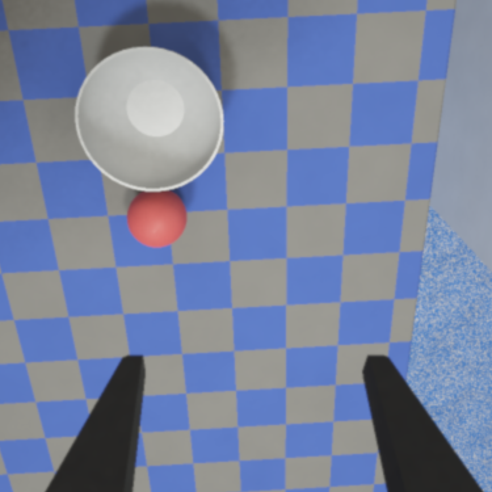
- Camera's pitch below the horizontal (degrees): 61
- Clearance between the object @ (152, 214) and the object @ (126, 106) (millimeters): 9
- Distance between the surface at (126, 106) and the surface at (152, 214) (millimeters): 71
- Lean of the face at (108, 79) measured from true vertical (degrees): 37
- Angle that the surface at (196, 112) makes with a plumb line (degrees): 47
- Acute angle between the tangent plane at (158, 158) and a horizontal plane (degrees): 47
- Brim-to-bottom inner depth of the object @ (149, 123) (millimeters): 34
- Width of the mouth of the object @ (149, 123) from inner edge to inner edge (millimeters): 83
